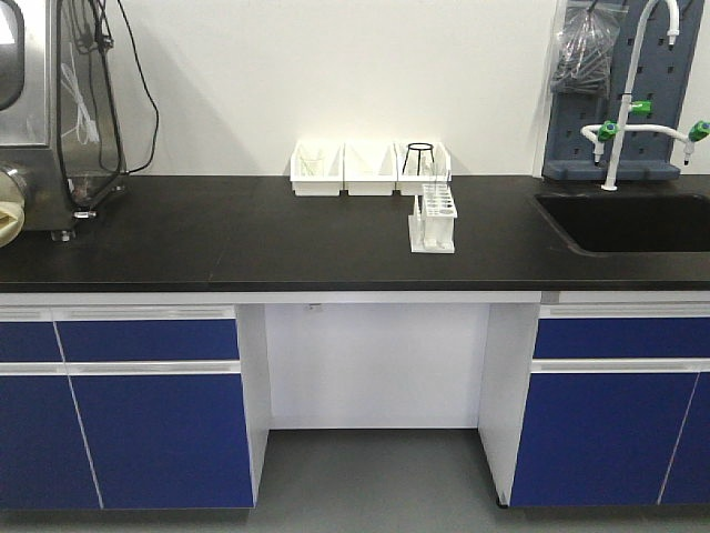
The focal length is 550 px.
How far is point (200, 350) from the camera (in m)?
1.236
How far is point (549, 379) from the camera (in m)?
1.272
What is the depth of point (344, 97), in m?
1.686
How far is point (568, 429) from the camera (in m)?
1.338
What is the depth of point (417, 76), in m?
1.677
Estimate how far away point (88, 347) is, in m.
1.239
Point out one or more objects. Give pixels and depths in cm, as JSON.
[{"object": "clear plastic bag of pegs", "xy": [587, 31], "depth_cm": 158.0}, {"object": "beige flexible hose", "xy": [12, 207], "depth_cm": 122.6}, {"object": "grey pegboard drying rack", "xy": [662, 70], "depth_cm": 163.2}, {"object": "black power cable", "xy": [104, 54], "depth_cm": 164.9}, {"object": "stainless steel lab machine", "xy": [58, 70], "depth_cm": 124.9}, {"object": "large clear glass beaker", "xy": [311, 166], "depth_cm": 172.4}]
